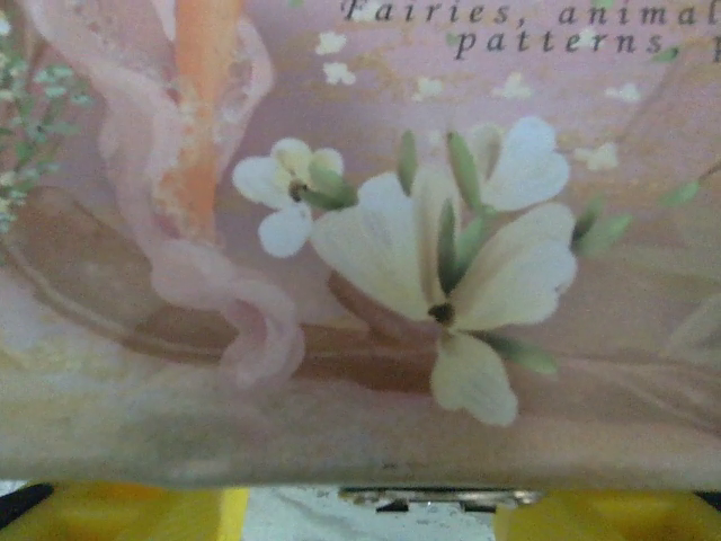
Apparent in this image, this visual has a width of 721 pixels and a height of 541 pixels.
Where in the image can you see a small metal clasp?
(439, 495)

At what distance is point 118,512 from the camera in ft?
0.190

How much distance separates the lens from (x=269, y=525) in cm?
11.6

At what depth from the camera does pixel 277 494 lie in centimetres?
11.7

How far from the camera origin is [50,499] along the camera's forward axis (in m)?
0.057

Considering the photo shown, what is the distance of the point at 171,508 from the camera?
6.0cm

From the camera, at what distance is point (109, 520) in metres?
0.057

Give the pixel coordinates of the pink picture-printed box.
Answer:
[373,282]
